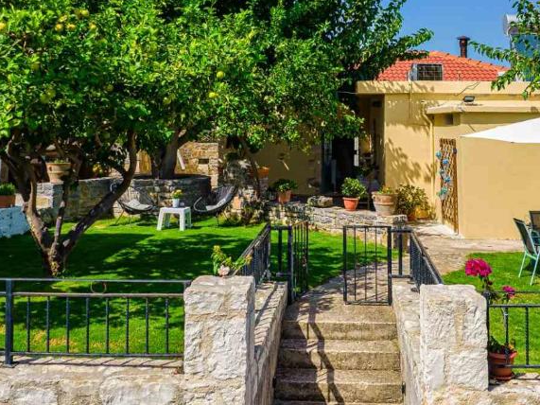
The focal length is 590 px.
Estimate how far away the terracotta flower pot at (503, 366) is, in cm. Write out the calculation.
Opposite edges: (501, 352), (501, 382)
Actual size ≈ 26.4 cm
Size in pixels = 382 − 352 = 30 px
Depth = focal length × actual size / size in pixels = 590 × 26.4 / 30 = 519.2 cm
